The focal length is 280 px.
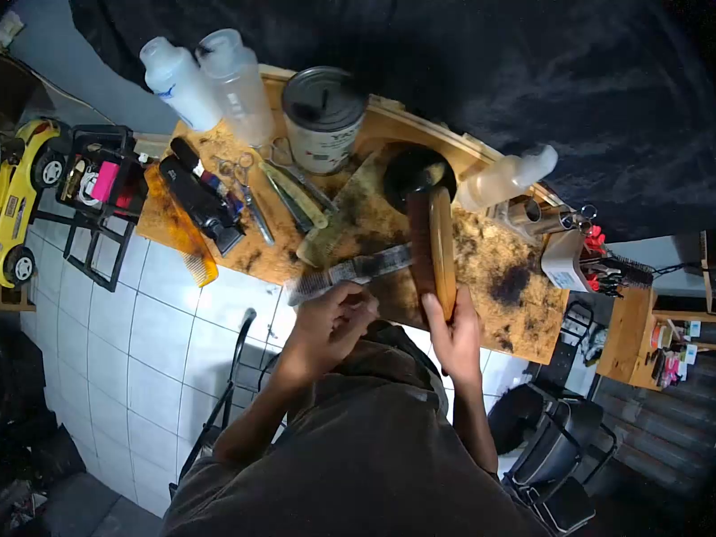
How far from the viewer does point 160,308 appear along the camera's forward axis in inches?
45.00

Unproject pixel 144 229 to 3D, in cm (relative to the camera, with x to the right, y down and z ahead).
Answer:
(-33.3, -6.4, 33.4)

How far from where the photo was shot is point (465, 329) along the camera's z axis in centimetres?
29.9

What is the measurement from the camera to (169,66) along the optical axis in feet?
0.612

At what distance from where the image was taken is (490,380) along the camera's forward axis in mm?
1362

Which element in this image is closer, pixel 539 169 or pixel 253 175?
pixel 539 169

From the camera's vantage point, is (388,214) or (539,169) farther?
(388,214)

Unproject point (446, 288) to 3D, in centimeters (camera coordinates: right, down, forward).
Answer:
(10.1, 2.2, 30.1)

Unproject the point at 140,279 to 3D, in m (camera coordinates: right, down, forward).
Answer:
(-1.148, 0.052, 1.121)

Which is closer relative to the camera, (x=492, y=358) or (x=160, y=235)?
(x=160, y=235)

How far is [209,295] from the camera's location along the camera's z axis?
1.229m

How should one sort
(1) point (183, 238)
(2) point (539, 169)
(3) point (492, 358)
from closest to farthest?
(2) point (539, 169), (1) point (183, 238), (3) point (492, 358)

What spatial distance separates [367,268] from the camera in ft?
1.245

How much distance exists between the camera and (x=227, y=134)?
1.152ft

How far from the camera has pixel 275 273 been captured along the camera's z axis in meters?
0.359

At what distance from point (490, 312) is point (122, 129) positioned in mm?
1065

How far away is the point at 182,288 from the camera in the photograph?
117.4 cm

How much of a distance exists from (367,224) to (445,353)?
201 millimetres

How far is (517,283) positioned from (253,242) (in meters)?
0.427

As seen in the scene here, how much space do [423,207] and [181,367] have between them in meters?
1.436

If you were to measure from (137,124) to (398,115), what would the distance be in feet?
2.607

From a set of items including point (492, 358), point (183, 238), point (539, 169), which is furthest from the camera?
point (492, 358)

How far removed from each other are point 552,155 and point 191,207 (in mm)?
440
